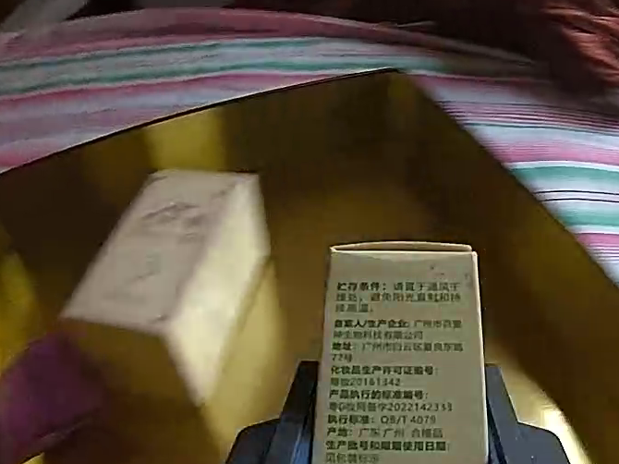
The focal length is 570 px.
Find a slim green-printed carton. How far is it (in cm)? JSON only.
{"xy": [397, 414], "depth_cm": 9.7}
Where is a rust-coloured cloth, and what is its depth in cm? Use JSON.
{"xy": [536, 12], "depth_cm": 43.2}
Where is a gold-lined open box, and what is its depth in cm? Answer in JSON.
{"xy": [575, 255], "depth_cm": 24.2}
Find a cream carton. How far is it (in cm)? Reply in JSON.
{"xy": [176, 275], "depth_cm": 21.4}
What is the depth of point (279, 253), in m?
0.294
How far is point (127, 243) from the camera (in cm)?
22.4
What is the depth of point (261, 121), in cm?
32.6
